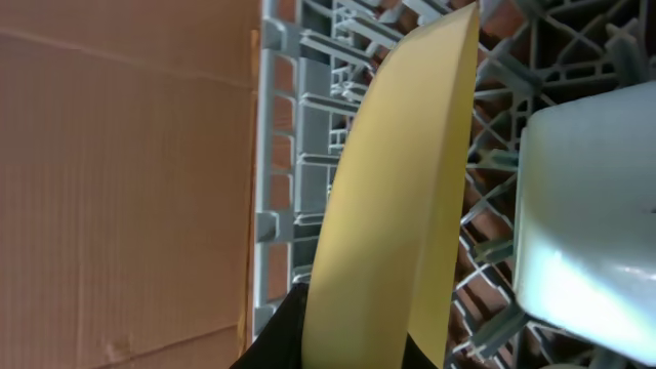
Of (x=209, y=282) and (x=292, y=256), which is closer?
(x=292, y=256)

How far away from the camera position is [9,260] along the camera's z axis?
34.7 cm

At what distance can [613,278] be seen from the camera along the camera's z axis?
0.111 meters

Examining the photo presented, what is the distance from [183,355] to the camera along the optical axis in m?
0.482

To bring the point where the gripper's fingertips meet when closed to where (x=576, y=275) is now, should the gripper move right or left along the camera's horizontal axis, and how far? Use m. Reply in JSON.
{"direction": "right", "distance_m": 0.089}

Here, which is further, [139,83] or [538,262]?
[139,83]

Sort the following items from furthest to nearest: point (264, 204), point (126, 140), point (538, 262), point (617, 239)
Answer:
point (126, 140) → point (264, 204) → point (538, 262) → point (617, 239)

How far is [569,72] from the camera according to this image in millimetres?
215

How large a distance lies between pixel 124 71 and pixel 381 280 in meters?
0.462

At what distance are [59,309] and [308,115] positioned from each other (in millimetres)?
361

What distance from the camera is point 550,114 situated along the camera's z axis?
0.141m

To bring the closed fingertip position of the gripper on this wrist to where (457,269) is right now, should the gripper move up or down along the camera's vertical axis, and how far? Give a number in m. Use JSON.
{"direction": "down", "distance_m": 0.034}

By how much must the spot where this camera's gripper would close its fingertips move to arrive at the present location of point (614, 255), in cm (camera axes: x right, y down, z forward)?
(9.6, -1.0, 1.5)

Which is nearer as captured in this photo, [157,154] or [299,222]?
[299,222]

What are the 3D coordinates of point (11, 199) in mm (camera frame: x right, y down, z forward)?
(-333, 15, 344)

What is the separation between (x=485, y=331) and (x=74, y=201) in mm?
434

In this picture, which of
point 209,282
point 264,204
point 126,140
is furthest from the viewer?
point 209,282

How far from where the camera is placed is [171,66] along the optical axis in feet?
1.445

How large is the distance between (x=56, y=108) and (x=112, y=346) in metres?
0.297

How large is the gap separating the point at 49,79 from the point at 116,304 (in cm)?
27.5

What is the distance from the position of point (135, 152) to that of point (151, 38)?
0.146m

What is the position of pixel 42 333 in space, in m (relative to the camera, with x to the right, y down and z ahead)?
(-0.323, 0.167, 0.370)

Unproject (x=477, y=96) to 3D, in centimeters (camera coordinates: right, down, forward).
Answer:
(11.3, -6.8, 25.6)

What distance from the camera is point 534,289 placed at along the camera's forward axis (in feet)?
0.440

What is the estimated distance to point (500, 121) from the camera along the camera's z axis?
246mm

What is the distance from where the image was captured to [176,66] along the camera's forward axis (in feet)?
1.458

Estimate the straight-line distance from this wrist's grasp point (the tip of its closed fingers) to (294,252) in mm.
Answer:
266
